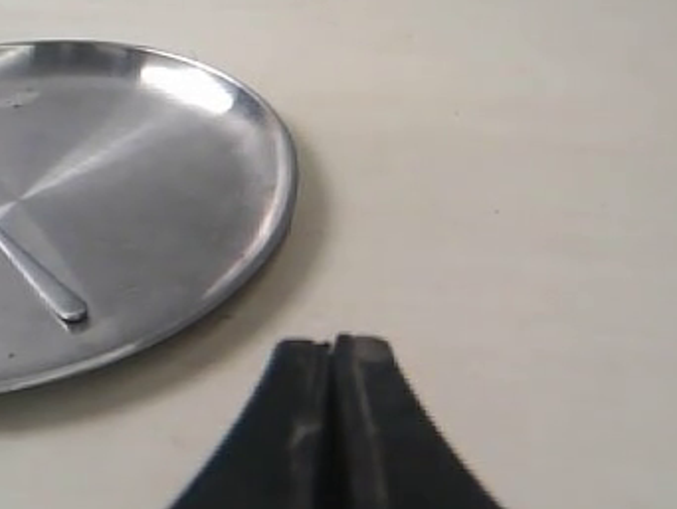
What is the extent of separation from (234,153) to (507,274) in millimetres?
147

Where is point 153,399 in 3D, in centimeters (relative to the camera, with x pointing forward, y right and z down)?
(36.2, -6.7, 5.2)

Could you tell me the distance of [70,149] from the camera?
47.9 centimetres

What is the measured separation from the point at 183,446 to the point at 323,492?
0.26 m

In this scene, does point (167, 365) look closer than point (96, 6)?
Yes

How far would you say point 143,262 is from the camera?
41.6cm

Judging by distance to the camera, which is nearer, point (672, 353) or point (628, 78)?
point (672, 353)

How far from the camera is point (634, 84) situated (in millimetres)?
545

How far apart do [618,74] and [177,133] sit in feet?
0.83

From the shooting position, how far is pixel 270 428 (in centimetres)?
9.4

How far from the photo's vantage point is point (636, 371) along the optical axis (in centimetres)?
37.6

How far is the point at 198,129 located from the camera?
492 mm

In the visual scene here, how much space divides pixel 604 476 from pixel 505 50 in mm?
306

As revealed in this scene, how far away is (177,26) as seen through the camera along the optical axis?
594 millimetres

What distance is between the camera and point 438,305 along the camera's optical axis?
1.319 feet

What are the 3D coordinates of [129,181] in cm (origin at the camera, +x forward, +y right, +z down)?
(46.0, -9.9, -3.5)

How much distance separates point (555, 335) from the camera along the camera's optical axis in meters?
0.39

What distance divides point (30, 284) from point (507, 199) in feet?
0.71

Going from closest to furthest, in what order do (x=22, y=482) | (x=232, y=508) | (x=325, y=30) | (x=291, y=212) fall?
1. (x=232, y=508)
2. (x=22, y=482)
3. (x=291, y=212)
4. (x=325, y=30)

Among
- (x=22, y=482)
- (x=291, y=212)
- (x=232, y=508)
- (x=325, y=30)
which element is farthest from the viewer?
(x=325, y=30)

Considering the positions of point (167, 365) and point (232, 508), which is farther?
point (167, 365)

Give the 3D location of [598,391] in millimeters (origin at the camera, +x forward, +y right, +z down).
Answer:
(368, 96, 50)
